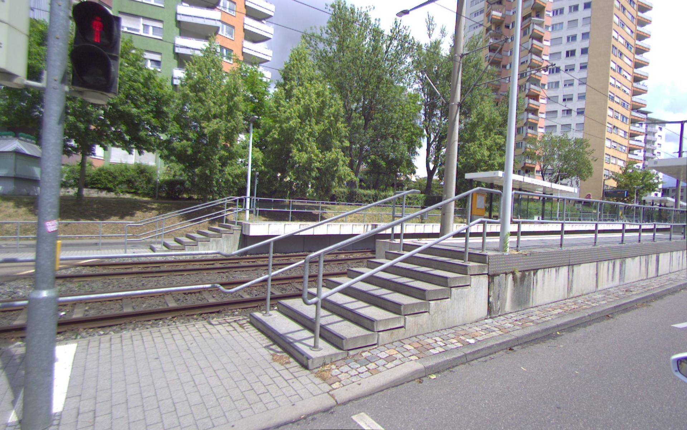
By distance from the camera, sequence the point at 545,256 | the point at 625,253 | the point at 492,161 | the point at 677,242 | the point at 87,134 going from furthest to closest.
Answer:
the point at 492,161
the point at 87,134
the point at 677,242
the point at 625,253
the point at 545,256

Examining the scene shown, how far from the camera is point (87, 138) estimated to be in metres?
15.6

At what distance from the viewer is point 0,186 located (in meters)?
20.3

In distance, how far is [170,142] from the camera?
18.7m

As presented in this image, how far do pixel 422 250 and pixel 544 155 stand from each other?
208 ft

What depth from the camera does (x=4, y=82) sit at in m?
2.27

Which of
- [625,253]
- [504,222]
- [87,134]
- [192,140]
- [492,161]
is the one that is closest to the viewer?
[504,222]

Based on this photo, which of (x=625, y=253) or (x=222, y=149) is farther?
(x=222, y=149)

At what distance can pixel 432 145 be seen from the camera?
47950 mm

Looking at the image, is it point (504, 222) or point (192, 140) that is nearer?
point (504, 222)

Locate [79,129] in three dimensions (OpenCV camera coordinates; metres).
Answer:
(-11.60, -3.69, 15.35)

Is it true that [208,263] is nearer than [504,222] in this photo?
No

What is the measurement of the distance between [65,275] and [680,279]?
14.1 m

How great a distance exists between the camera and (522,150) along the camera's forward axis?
7039 centimetres

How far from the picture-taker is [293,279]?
26.9 ft

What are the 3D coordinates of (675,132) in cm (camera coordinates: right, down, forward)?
(2806, -700, 3004)

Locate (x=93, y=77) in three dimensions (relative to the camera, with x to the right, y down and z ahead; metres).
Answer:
(-1.72, -0.92, 2.40)

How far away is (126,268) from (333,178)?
1493cm

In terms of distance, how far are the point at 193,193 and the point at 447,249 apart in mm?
23600

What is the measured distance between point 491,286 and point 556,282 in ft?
6.41

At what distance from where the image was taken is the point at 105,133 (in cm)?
1789

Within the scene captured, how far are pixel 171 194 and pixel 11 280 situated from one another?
61.9 feet

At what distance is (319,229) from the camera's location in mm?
13559
